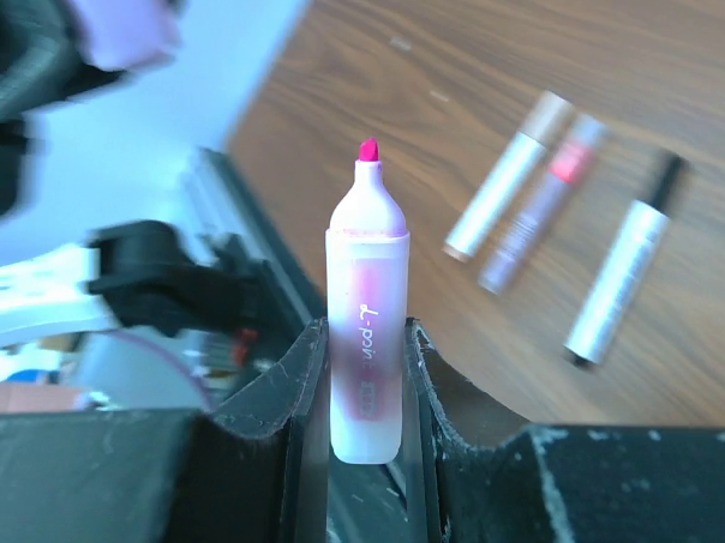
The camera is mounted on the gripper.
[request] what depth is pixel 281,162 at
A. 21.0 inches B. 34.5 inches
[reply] A. 21.0 inches
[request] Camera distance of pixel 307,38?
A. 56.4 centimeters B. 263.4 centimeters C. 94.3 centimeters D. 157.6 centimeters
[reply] A. 56.4 centimeters
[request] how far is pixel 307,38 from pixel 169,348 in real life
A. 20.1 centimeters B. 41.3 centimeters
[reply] B. 41.3 centimeters
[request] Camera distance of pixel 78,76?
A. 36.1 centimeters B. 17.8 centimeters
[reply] B. 17.8 centimeters
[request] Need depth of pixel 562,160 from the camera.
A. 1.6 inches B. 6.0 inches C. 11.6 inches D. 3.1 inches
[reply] C. 11.6 inches
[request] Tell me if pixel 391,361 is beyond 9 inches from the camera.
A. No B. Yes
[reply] A. No
